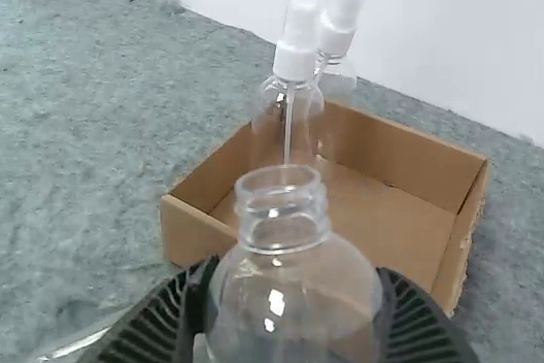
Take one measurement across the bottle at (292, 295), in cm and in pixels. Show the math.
Actual size ≈ 4.1 cm
Edge pixels: (208, 295), (381, 295)
Size in pixels = 381 - 208 = 173 px
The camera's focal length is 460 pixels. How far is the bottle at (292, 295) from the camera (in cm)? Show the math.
Distance from the camera = focal length * actual size / size in pixels = 460 * 4.1 / 173 = 10.9 cm
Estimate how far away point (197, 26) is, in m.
0.540
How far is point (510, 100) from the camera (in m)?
0.436
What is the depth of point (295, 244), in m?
0.108
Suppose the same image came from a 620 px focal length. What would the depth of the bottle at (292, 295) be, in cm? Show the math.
Distance from the camera = focal length * actual size / size in pixels = 620 * 4.1 / 173 = 14.7 cm
